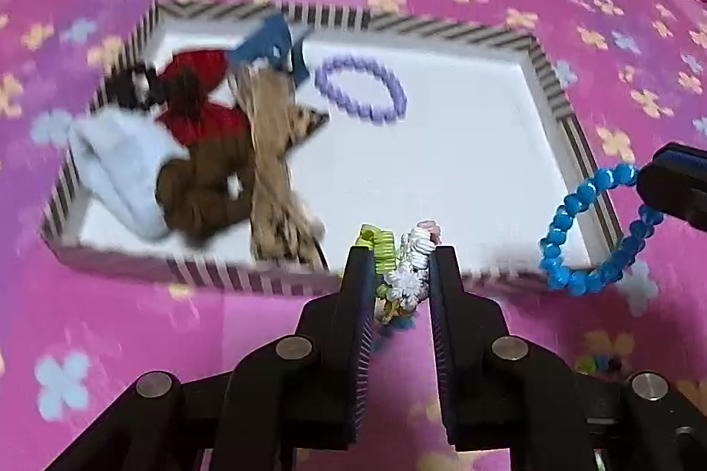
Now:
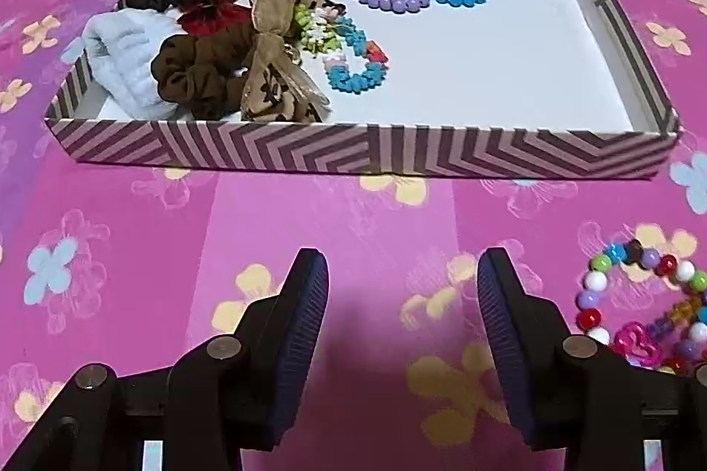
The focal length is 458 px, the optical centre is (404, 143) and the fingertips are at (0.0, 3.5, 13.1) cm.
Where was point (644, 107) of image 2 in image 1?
[599, 234]
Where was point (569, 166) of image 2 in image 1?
[526, 302]
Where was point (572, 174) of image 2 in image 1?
[529, 307]
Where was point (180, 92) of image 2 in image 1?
[188, 222]
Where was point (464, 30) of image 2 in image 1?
[436, 140]
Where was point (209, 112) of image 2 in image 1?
[210, 233]
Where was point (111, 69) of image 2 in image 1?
[103, 177]
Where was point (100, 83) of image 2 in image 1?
[88, 188]
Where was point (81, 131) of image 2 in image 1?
[86, 252]
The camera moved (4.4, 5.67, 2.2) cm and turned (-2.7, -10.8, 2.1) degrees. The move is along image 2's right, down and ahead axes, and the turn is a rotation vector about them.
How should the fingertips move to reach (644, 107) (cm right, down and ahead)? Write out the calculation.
Same point in image 1: (599, 234)
Lens distortion: too large to triangulate
Estimated depth ≈ 22.6 cm
Right of the camera ≈ 13.2 cm
Down from the camera ≈ -2.0 cm
Offset = (right, down, depth) - fingertips = (13.2, -2.0, 22.6) - (0.0, 3.5, 13.1) = (13.2, -5.5, 9.5) cm
Between the fingers? no
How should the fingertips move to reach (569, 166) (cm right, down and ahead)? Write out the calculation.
Same point in image 1: (526, 302)
Lens distortion: too large to triangulate
Estimated depth ≈ 20.7 cm
Right of the camera ≈ 7.8 cm
Down from the camera ≈ 1.1 cm
Offset = (right, down, depth) - fingertips = (7.8, 1.1, 20.7) - (0.0, 3.5, 13.1) = (7.8, -2.4, 7.6) cm
Between the fingers? no
